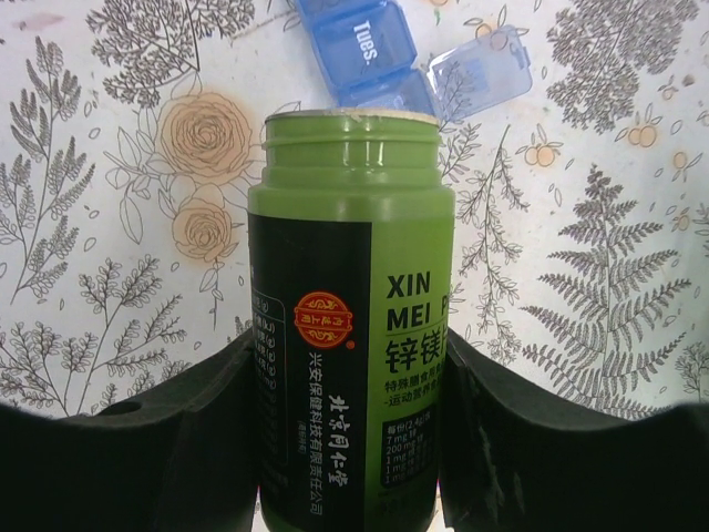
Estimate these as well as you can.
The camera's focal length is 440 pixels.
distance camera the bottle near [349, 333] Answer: 8.6 centimetres
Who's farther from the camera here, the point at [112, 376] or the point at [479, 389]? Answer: The point at [112, 376]
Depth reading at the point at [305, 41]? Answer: 19.5 centimetres
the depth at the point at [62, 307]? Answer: 18.9 centimetres
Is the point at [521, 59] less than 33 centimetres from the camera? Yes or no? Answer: Yes
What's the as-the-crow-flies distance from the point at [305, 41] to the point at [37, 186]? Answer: 13.2 centimetres
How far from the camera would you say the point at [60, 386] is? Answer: 19.2 centimetres
